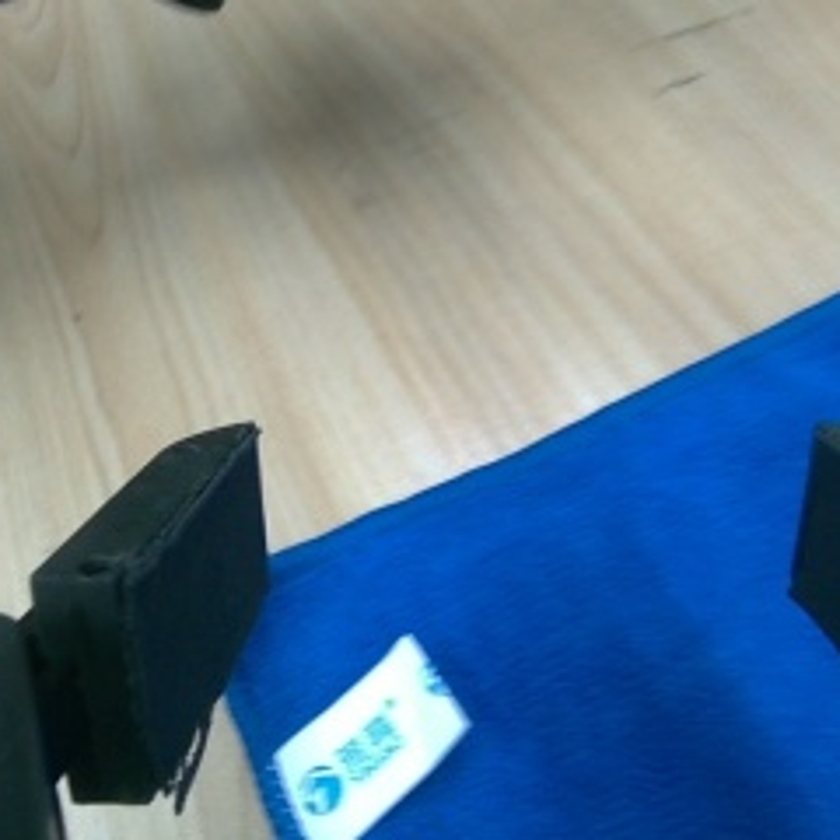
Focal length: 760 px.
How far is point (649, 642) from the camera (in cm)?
14.5
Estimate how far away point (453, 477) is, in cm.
16.6
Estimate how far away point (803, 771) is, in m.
0.13
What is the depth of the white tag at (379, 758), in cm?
13.4
